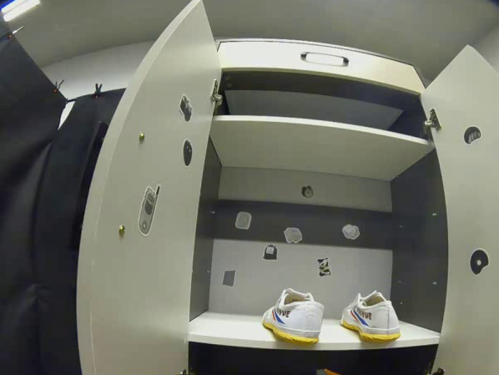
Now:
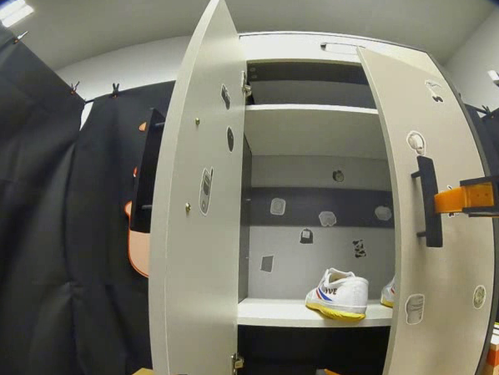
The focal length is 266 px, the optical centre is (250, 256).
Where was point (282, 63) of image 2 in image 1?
[259, 72]
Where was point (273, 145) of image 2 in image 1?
[243, 157]
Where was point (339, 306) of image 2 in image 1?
[290, 329]
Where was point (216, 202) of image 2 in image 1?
[164, 218]
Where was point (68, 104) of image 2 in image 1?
[49, 103]
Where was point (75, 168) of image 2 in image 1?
[49, 168]
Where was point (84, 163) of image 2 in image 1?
[59, 163]
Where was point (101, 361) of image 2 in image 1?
[64, 365]
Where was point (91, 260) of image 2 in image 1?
[57, 263]
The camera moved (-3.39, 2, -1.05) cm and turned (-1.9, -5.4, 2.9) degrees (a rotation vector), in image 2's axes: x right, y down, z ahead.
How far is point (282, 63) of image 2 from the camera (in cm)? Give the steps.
In image 1: (259, 72)
Lens distortion: too large to triangulate
Estimated depth ≈ 46.8 cm
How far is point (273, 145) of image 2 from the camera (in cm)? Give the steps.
In image 1: (243, 157)
Lens distortion: too large to triangulate
Estimated depth ≈ 63.3 cm
